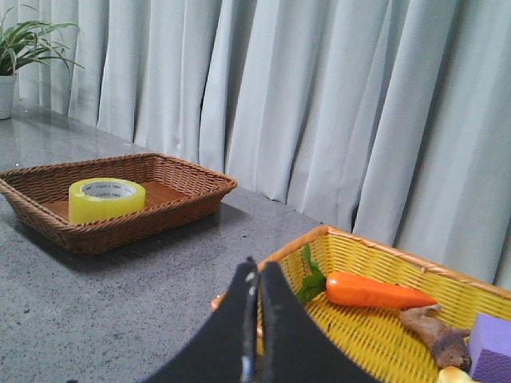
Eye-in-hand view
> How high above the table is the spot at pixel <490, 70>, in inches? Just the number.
12.7
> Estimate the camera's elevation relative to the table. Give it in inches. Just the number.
11.5
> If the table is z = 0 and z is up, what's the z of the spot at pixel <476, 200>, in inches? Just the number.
5.2
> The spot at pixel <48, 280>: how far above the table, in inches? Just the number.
0.0
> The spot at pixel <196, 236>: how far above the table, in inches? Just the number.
0.0
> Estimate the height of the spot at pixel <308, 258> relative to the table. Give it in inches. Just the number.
1.9
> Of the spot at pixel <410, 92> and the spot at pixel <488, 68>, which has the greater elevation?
spot at pixel <488, 68>
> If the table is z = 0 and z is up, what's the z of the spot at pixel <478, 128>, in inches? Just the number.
9.4
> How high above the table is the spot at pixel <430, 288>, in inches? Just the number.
1.7
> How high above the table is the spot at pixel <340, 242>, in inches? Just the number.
2.0
